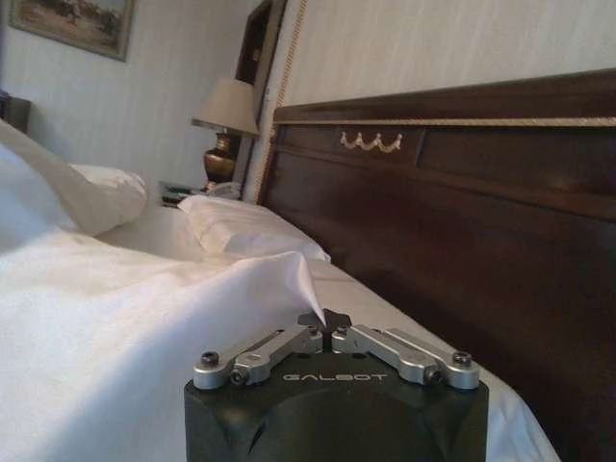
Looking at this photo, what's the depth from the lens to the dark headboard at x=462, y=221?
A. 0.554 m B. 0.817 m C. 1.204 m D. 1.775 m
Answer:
B
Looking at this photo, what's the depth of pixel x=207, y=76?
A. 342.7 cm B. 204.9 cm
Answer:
A
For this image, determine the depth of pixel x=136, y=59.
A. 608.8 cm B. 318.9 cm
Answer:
B
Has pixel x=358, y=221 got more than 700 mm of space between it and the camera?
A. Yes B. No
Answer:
A
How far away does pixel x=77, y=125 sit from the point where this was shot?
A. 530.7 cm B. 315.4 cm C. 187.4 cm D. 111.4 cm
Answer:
B
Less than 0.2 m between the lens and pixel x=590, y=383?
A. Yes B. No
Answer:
B
